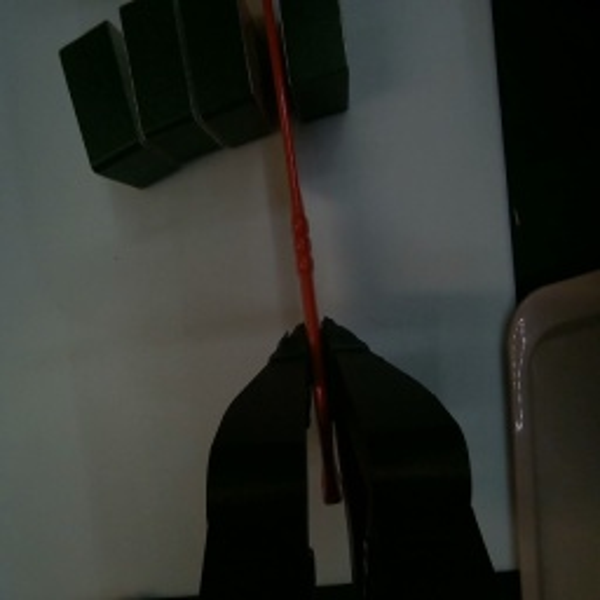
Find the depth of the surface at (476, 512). 0.149 m
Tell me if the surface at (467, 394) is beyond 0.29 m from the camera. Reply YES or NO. NO
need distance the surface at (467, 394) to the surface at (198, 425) 0.113 m
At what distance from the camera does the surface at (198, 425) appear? 0.160 m
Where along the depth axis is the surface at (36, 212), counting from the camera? 0.162 m
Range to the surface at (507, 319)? 0.143 m
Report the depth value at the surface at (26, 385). 0.168 m
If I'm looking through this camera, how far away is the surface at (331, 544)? 0.157 m
